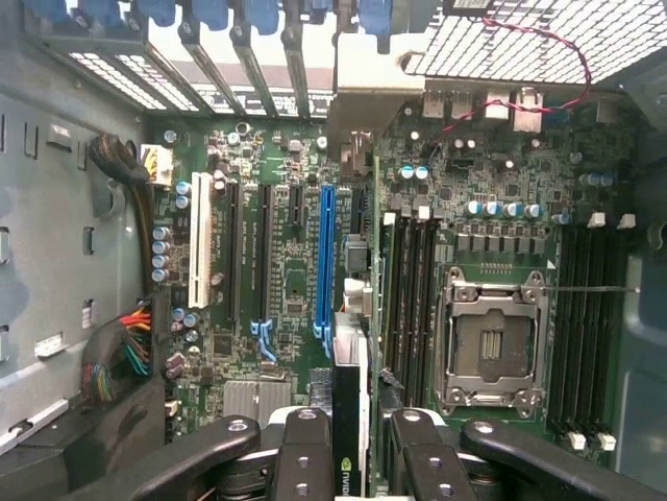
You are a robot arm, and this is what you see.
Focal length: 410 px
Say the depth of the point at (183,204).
26.4 centimetres
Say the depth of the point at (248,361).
27.7 centimetres
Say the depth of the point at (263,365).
27.5 centimetres
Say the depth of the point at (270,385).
27.6 centimetres
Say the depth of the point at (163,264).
26.6 centimetres
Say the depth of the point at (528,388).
27.7 centimetres
